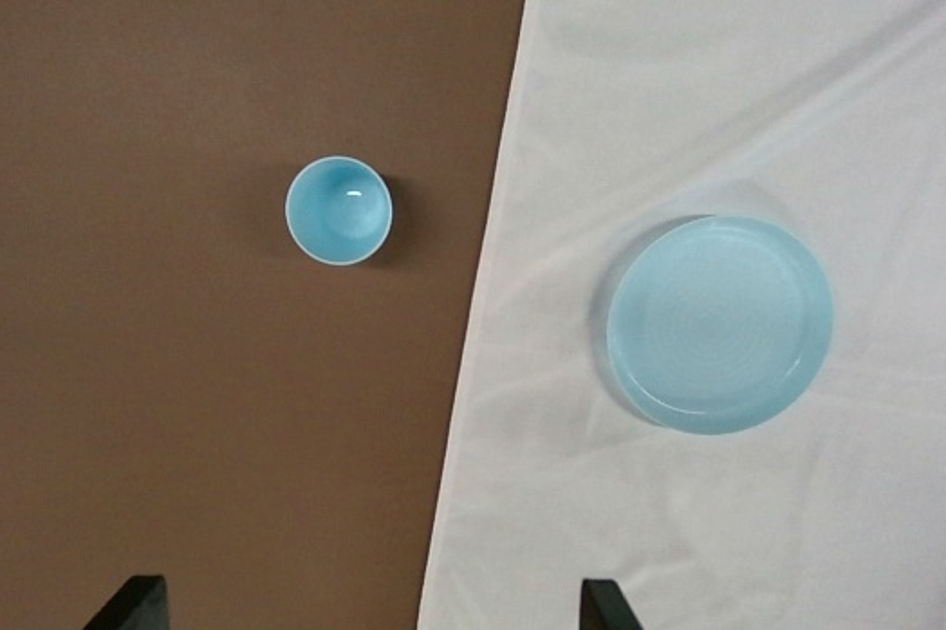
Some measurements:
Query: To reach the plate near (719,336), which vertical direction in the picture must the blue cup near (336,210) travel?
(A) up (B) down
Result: B
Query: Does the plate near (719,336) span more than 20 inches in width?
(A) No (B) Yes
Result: A
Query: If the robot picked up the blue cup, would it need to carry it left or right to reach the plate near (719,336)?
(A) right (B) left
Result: A
